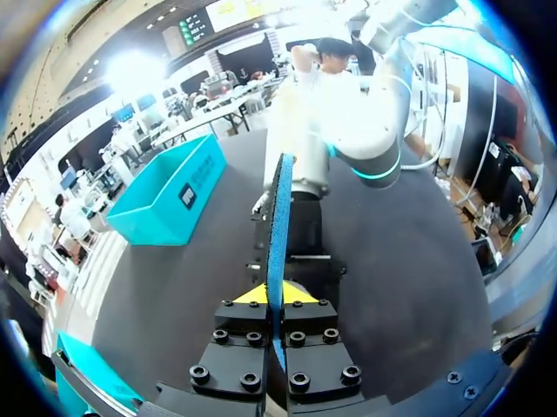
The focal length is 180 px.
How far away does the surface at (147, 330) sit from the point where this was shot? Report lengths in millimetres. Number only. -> 262
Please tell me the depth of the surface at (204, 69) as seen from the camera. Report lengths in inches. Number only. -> 166.1
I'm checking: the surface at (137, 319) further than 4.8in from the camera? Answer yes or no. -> yes
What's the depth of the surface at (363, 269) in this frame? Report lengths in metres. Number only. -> 0.271
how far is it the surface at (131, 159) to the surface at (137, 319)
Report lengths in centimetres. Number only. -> 561.5
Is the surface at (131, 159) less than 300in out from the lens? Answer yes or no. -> yes
